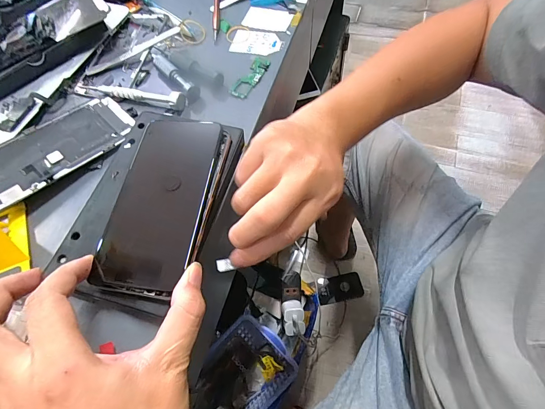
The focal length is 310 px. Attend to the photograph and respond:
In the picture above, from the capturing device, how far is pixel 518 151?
108.6cm

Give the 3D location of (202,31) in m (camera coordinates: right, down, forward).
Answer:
(-0.088, -0.217, 0.388)

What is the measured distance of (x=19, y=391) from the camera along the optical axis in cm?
15.8

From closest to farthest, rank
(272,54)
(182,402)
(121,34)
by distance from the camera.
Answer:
(182,402) < (272,54) < (121,34)

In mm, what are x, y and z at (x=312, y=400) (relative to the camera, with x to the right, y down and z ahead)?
(105, 510, 807)

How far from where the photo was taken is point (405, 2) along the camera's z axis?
160.8cm

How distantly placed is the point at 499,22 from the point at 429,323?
0.33 meters

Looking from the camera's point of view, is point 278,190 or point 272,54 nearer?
point 278,190

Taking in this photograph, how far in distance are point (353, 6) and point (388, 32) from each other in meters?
0.24

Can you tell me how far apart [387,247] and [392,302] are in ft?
0.31

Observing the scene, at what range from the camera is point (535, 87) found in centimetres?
27.9

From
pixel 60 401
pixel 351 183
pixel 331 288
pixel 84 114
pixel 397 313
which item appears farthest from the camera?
pixel 331 288

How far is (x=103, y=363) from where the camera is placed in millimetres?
172

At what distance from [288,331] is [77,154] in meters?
0.53

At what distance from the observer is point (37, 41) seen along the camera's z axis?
0.35 metres

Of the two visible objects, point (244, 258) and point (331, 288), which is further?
point (331, 288)

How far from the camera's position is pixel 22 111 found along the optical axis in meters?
0.33

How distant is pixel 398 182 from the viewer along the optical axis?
1.678ft

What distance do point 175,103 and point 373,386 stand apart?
426 mm

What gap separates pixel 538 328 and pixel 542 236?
75mm

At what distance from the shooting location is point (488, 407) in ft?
0.83

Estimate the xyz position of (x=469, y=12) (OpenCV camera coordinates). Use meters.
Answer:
(0.204, -0.198, 0.320)

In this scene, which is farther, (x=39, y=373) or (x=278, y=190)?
(x=278, y=190)
